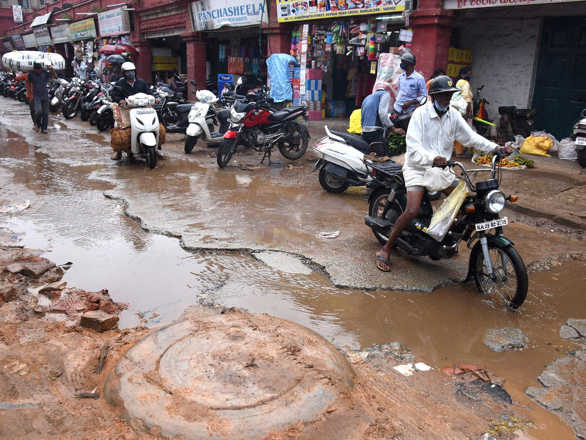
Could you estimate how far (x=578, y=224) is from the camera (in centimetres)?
565

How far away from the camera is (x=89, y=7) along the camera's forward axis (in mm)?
26767

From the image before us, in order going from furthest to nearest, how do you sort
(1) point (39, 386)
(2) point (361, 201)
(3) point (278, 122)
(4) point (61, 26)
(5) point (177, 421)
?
(4) point (61, 26) > (3) point (278, 122) > (2) point (361, 201) > (1) point (39, 386) > (5) point (177, 421)

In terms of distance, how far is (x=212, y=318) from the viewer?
10.9 feet

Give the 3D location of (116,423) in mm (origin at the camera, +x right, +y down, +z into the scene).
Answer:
(-879, 1012, 2360)

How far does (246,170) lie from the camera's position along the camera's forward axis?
344 inches

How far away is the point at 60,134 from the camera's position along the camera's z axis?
40.7 feet

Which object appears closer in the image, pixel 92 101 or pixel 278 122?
pixel 278 122

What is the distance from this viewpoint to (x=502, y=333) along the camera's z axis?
3392 millimetres

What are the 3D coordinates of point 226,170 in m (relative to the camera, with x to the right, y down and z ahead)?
(-1.23, -0.92, 8.73)

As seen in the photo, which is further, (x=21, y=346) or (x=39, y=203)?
(x=39, y=203)

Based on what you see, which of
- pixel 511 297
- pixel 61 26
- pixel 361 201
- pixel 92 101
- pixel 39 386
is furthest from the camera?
pixel 61 26

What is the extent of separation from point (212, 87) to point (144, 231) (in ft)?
41.4

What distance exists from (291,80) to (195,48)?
6219 mm

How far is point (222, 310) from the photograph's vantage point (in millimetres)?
3604

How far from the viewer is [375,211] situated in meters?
5.23

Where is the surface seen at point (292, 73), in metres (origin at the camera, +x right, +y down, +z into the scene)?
(-0.01, -4.05, 12.96)

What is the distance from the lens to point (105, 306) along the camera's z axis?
366 cm

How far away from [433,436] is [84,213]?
5024 mm

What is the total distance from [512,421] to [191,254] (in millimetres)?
3230

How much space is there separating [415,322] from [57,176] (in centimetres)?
666

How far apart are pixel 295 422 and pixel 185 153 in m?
8.71

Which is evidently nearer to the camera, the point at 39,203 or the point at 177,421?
the point at 177,421
